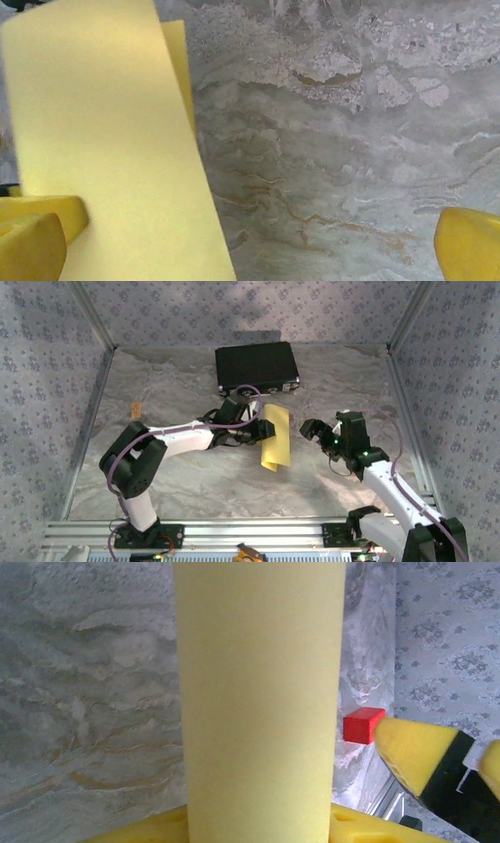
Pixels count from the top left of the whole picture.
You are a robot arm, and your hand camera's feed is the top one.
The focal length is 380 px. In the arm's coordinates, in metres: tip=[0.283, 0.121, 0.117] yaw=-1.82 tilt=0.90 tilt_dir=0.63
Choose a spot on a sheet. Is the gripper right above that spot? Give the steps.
Sheet: pixel (109, 163)
Going straight down, the gripper lands at: (412, 176)
Gap right in the picture ≈ -0.100 m
Gap up in the picture ≈ 0.009 m
Picture right, in the arm's axes = (cos(yaw), sin(yaw)) = (cos(-1.82), sin(-1.82)) = (-0.247, -0.969)
Picture up, in the arm's axes = (-sin(yaw), cos(yaw)) = (0.969, -0.247)
Move = gap right · picture right + gap up · picture up = -0.100 · (-0.247, -0.969) + 0.009 · (0.969, -0.247) = (0.033, 0.095) m
Target = tip + move = (0.283, 0.121) + (0.033, 0.095) = (0.316, 0.216) m
Distance to move = √(0.033² + 0.095²) = 0.101 m
Lined up (within 0.02 m)? 0.101 ≥ 0.02, so no
